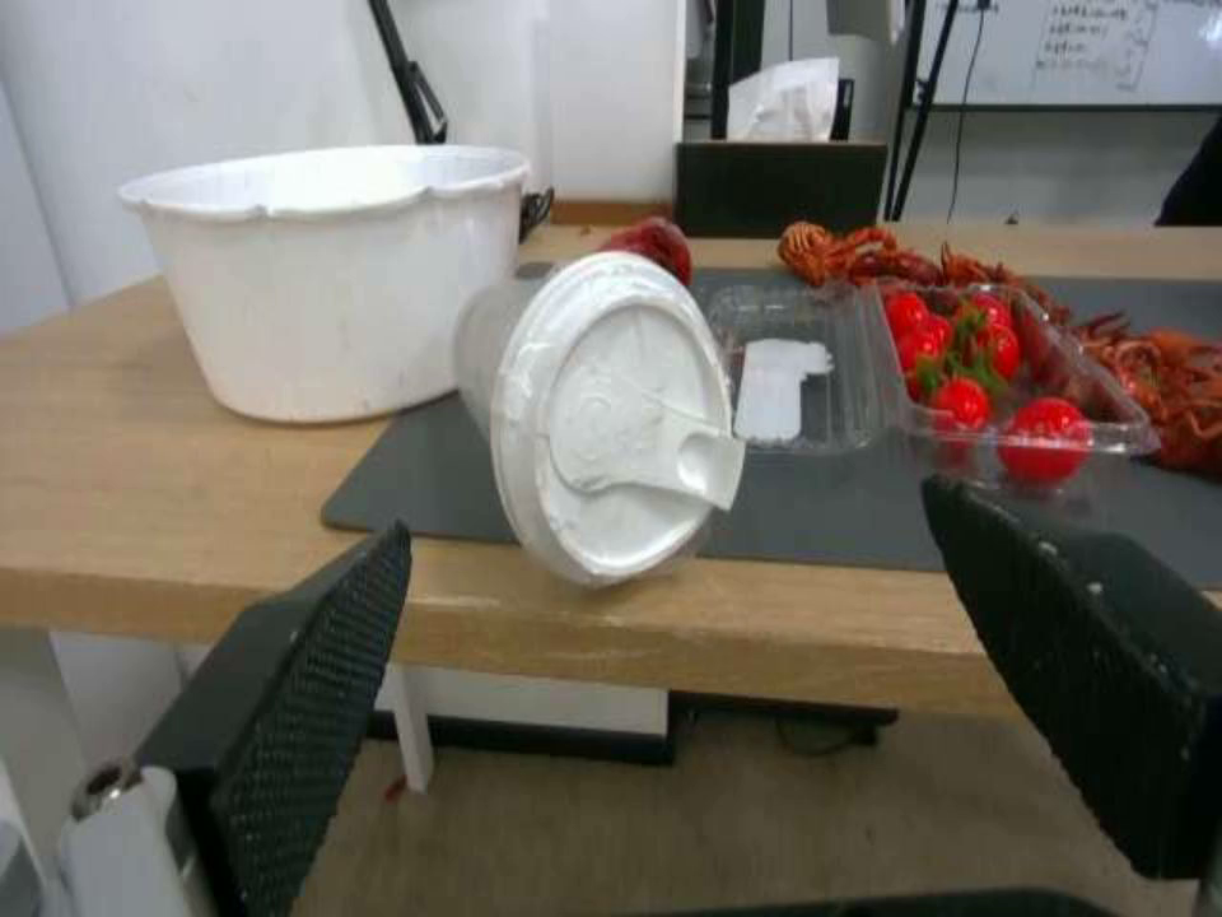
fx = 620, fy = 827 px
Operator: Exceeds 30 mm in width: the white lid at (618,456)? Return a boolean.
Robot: True
